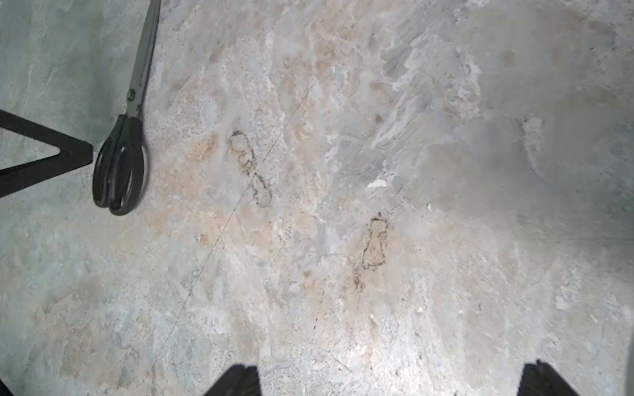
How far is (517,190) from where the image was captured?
0.511 ft

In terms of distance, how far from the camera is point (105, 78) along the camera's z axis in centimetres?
34.9

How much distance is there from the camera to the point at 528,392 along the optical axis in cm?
9.0

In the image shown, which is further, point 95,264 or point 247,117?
point 95,264

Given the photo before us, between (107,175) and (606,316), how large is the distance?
0.338 meters

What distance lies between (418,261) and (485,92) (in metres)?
0.082

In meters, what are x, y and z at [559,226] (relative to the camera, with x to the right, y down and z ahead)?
(0.101, 0.011, 0.146)

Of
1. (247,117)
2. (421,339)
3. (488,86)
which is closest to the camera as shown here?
(488,86)

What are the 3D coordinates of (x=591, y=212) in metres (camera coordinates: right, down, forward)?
(0.110, 0.006, 0.138)

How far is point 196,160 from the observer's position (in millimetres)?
280

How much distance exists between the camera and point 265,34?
0.243 meters

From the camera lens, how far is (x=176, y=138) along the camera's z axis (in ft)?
0.963

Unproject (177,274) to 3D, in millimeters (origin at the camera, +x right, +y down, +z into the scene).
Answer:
(-94, 48, 291)

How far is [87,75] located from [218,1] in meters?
0.167

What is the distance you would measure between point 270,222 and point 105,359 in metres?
0.199

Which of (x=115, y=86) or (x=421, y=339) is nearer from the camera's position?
(x=421, y=339)

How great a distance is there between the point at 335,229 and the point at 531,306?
0.338 ft

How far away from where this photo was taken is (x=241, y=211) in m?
0.254

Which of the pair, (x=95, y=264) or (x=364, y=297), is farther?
(x=95, y=264)

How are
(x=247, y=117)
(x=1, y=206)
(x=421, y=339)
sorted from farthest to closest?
(x=1, y=206), (x=247, y=117), (x=421, y=339)

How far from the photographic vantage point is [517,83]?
15.5 centimetres

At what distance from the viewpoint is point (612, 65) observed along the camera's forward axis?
0.132 metres

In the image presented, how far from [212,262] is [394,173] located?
0.463 feet
